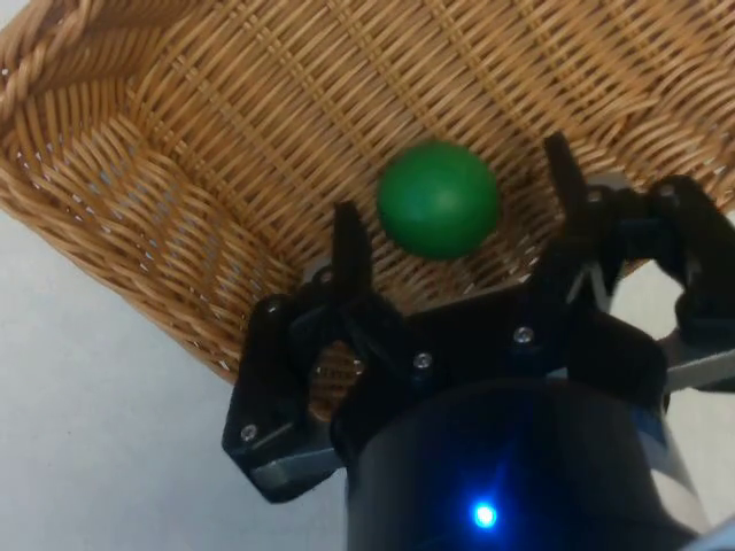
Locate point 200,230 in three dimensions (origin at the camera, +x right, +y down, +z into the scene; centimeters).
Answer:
(-6.5, -2.2, 27.1)

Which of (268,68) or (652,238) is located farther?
(268,68)

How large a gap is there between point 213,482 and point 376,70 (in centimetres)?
24.2

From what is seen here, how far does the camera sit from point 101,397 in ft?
1.16

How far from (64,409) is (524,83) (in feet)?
0.89

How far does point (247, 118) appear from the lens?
26.2 cm

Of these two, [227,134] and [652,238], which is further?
[227,134]

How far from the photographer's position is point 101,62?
9.08 inches

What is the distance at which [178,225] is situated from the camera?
0.27 meters

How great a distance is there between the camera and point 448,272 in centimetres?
28.4

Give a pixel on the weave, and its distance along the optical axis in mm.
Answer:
[172,138], 265 mm

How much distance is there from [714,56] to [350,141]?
13.2cm

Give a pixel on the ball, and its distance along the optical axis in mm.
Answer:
(439, 198), 233 mm

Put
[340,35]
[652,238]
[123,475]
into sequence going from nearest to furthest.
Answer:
[652,238]
[340,35]
[123,475]

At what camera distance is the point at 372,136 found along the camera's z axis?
0.868ft

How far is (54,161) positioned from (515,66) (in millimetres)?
163

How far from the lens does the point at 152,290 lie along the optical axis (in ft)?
0.81

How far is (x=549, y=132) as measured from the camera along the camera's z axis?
0.870 feet

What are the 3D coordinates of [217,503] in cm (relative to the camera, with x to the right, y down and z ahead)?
(-8.4, 12.0, 39.1)
